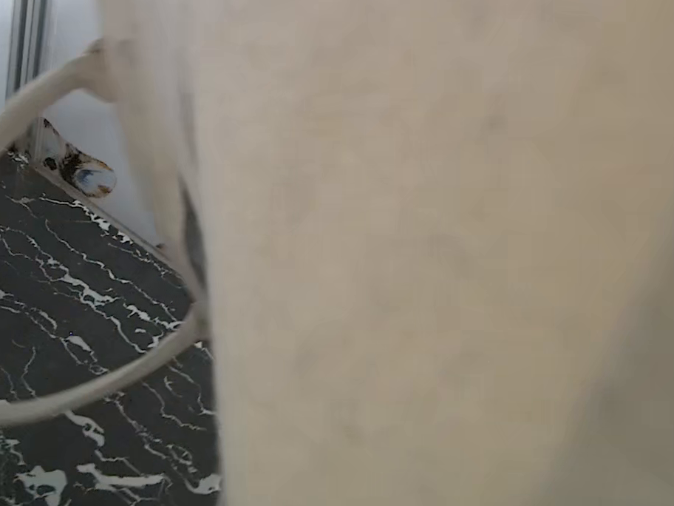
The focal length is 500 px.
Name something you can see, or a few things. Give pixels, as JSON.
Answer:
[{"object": "cloth", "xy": [531, 200]}]

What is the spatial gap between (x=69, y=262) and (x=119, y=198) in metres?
0.128

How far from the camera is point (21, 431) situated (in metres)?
0.439

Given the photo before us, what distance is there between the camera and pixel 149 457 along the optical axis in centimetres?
47.8

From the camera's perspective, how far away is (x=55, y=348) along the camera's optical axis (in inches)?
19.68

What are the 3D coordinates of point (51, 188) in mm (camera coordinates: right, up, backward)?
(-381, 82, -630)

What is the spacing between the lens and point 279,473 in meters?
0.067

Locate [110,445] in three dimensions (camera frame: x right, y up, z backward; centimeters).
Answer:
(-20.7, -15.9, -46.7)

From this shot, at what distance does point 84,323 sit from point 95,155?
23.4 cm

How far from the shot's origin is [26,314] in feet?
1.665

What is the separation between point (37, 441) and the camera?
1.446ft

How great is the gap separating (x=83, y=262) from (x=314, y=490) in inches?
23.58

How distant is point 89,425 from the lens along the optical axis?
470 millimetres

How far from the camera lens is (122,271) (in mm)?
600
